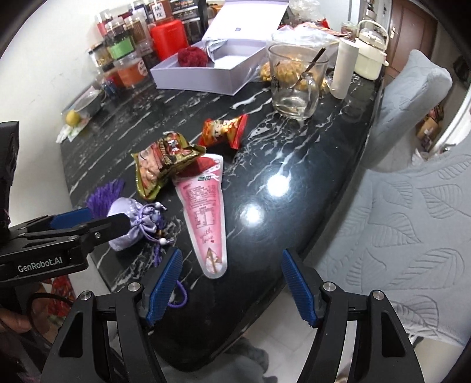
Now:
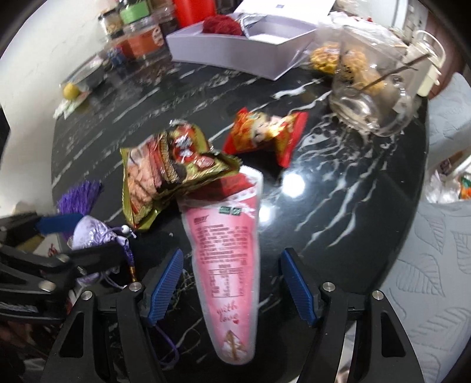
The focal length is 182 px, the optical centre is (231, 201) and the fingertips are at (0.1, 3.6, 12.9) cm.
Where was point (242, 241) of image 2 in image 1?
[212, 193]
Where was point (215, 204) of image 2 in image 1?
[195, 177]
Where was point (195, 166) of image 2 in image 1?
[181, 155]
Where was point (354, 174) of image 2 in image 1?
[290, 147]
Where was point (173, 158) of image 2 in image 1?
[168, 152]
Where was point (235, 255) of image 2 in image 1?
[208, 201]
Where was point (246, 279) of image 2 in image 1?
[216, 213]
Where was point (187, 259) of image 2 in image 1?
[180, 213]
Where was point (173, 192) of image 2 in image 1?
[169, 171]
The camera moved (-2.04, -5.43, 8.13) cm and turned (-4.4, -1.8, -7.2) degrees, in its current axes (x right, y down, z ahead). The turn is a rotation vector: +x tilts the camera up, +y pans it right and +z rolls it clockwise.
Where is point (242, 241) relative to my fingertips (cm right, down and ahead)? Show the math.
Match in image 1: (212, 193)
Lens distortion: small
Corrected for the turn = (212, 193) rotated by (4.4, 1.8, 7.2) degrees = (220, 177)
Disparity in y = 177 - 241 = -64 px
Pixels from centre = 177 - 201 = -24 px
Depth = (focal length * move down - pixels from centre * move ahead) / disparity = (182 * (-5.43) - (-24) * 8.13) / (-64) = (-988.26 - (-195.12)) / (-64) = -793.14 / (-64) = 12.4 cm
Right of the camera = (x - centre x) * depth / focal length = (242 - 231) * 12.4 / 182 = 0.7 cm
Down from the camera = (y - centre y) * depth / focal length = (241 - 201) * 12.4 / 182 = 2.7 cm
From the fingertips = (right, down, depth) - fingertips = (0.7, 2.7, 12.4) - (0.1, 3.6, 12.9) = (0.6, -0.9, -0.5) cm
Would the fingertips close on that exact spot? yes
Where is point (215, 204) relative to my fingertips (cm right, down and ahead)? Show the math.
Match in image 1: (195, 177)
Lens distortion: small
Corrected for the turn = (195, 177) rotated by (4.4, 1.8, 7.2) degrees = (205, 159)
Disparity in y = 159 - 204 = -45 px
Pixels from centre = 159 - 201 = -42 px
Depth = (focal length * move down - pixels from centre * move ahead) / disparity = (182 * (-5.43) - (-42) * 8.13) / (-45) = (-988.26 - (-341.46)) / (-45) = -646.8 / (-45) = 14.4 cm
Right of the camera = (x - centre x) * depth / focal length = (215 - 231) * 14.4 / 182 = -1.3 cm
Down from the camera = (y - centre y) * depth / focal length = (204 - 201) * 14.4 / 182 = 0.2 cm
From the fingertips = (right, down, depth) - fingertips = (-1.3, 0.2, 14.4) - (0.1, 3.6, 12.9) = (-1.4, -3.4, 1.5) cm
Would the fingertips close on that exact spot? no
